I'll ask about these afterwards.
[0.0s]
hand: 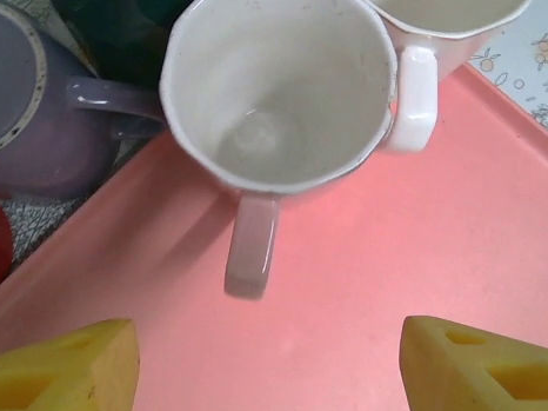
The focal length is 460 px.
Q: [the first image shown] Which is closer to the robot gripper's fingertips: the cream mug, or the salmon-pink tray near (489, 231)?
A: The cream mug
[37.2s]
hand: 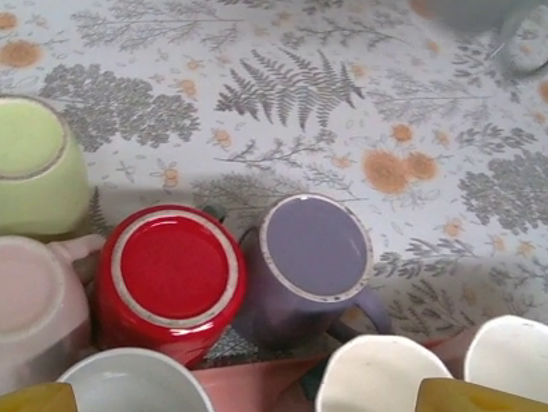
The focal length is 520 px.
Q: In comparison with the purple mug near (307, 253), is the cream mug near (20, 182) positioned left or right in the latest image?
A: Left
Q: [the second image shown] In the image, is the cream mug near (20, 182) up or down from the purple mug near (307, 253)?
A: Up
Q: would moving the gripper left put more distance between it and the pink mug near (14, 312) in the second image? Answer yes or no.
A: No
